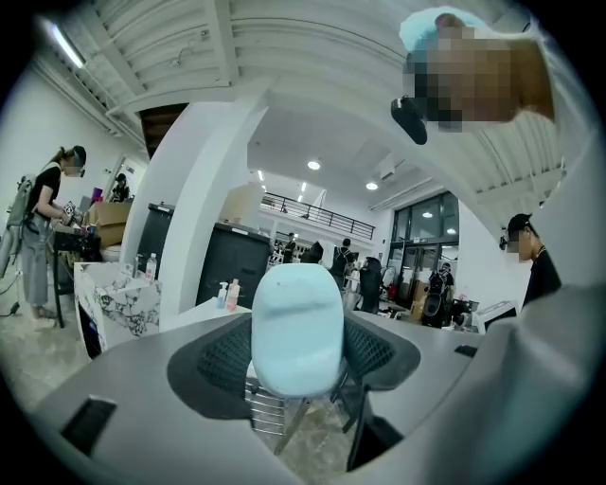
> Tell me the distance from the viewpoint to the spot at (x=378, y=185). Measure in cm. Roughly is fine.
594 cm
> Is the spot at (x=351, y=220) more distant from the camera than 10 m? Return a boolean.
False
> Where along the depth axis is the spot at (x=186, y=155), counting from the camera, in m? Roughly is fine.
1.19 m
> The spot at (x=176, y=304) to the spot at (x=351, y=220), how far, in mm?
7199 mm
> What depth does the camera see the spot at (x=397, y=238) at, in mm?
5979 mm
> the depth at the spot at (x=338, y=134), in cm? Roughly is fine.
423 cm
